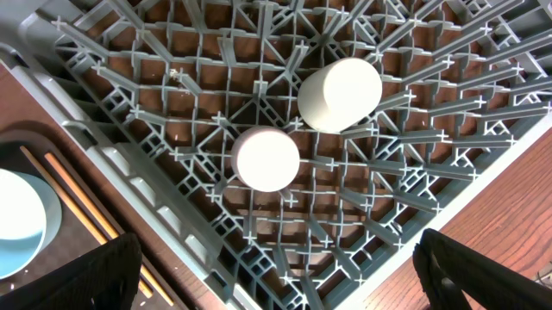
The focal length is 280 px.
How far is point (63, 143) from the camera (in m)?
0.343
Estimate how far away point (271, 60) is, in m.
0.347
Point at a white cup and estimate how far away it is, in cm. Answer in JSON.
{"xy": [340, 91], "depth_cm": 25.8}
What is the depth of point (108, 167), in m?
0.250
